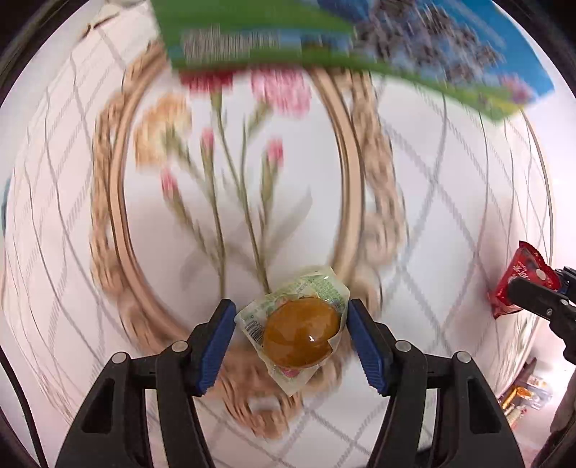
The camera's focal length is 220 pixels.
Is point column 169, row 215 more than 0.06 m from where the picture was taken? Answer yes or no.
yes
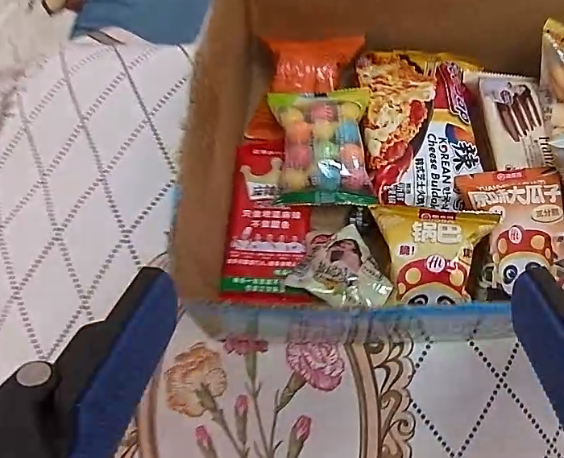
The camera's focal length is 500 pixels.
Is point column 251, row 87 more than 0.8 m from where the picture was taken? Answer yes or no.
no
